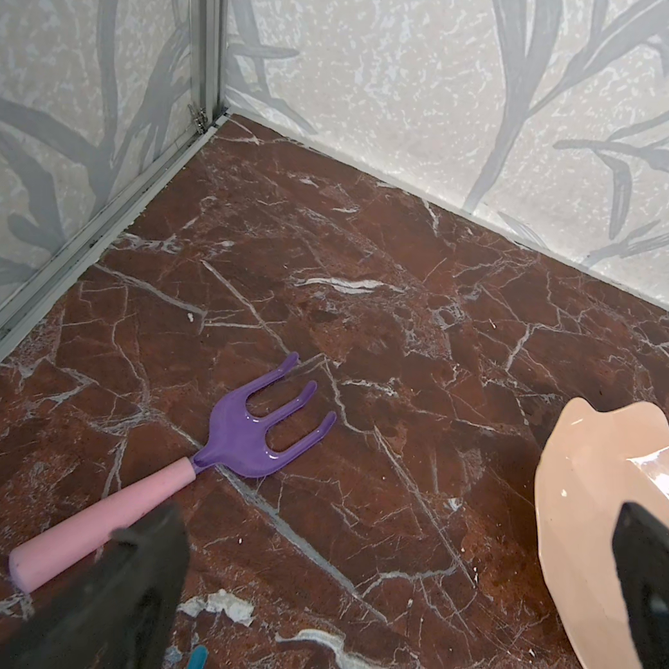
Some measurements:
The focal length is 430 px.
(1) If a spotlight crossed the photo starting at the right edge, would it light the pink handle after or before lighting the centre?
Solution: after
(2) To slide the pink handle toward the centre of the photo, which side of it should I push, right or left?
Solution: left
